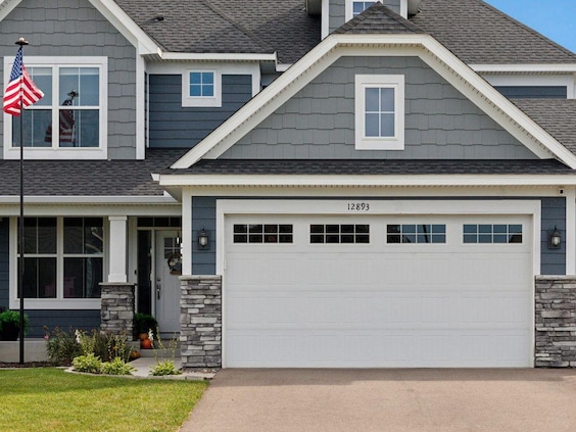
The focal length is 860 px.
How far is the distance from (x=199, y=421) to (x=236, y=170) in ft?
16.0

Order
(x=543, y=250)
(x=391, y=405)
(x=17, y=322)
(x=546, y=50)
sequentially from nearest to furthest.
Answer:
(x=391, y=405) → (x=543, y=250) → (x=17, y=322) → (x=546, y=50)

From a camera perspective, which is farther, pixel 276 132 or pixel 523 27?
pixel 523 27

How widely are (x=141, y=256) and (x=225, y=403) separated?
7175 millimetres

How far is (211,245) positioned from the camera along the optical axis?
13.9 metres

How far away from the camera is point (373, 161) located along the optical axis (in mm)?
14242

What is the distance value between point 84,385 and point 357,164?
545 cm

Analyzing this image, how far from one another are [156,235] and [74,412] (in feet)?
24.8

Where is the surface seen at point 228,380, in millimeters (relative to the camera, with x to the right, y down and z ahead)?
(-879, 2431, 12802)

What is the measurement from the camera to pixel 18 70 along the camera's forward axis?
51.9ft

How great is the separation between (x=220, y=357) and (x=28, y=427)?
4.61m

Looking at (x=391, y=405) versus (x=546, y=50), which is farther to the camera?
(x=546, y=50)

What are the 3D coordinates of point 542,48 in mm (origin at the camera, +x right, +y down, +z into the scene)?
(5921, -3893, 19867)

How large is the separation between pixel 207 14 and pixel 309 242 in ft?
25.7

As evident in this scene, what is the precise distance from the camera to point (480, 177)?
44.6ft

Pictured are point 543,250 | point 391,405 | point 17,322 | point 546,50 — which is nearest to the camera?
point 391,405

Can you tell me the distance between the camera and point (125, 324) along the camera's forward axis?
1617cm

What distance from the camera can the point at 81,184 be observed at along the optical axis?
1652 centimetres

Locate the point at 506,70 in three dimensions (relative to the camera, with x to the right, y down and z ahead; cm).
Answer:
(493, -328, 1937)

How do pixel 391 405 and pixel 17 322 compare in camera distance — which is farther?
pixel 17 322

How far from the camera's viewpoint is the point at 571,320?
13.7m

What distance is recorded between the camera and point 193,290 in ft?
45.7

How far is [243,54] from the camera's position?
18.3 metres
